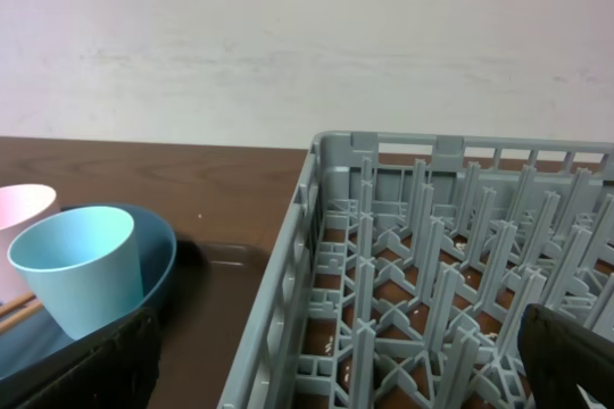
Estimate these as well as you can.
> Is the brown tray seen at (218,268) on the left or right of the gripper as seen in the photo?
Left
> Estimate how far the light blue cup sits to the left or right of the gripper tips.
Left: 198 mm
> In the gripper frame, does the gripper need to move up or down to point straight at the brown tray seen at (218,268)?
Down
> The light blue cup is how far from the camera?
280 mm
